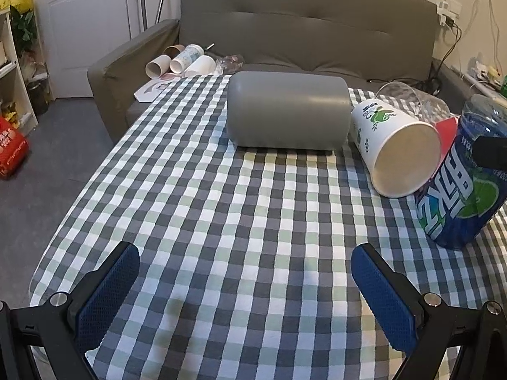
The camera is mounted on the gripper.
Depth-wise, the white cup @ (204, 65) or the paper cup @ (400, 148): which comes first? the paper cup
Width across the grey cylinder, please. Approximately 65 mm.
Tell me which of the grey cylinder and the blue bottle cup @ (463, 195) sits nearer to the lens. That would be the blue bottle cup.
